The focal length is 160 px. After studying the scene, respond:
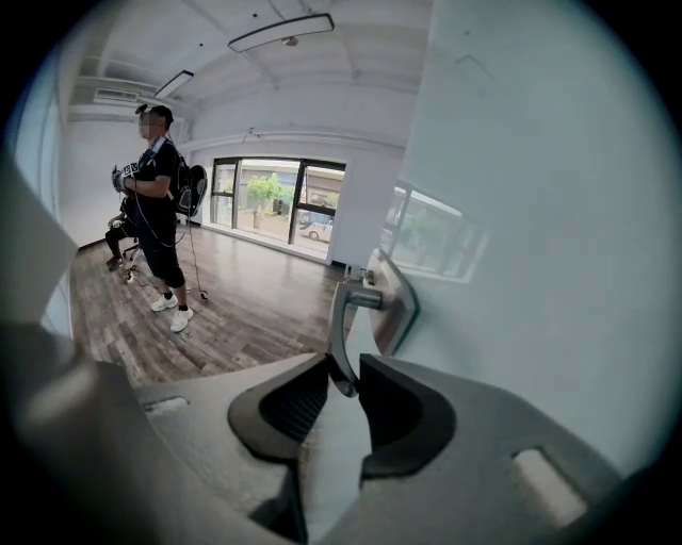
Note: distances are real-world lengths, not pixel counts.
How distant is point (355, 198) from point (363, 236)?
596mm

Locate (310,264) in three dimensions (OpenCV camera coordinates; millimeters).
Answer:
(-514, -142, 2576)

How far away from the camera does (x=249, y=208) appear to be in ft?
9.640

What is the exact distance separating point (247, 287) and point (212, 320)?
1.922 ft

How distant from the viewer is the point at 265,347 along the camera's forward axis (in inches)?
43.67

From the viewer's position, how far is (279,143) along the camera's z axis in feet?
7.230

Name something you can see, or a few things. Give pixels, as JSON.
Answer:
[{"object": "metal backplate", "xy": [401, 302]}, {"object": "door handle", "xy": [339, 326]}, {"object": "glass door", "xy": [533, 212]}]

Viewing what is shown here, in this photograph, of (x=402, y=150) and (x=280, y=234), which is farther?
(x=280, y=234)

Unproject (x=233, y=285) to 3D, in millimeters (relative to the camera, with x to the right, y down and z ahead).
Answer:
(-1244, 144, 1642)

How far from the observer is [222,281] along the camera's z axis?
165.1 cm

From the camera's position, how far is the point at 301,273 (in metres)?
2.268

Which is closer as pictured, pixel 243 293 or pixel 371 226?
pixel 243 293

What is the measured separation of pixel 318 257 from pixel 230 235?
6.443 ft

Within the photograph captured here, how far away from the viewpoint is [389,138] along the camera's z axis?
1.737 meters

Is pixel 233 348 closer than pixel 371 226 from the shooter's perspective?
Yes

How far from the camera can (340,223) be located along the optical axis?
8.097 feet

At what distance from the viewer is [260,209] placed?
2.896m

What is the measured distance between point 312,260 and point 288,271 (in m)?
0.628
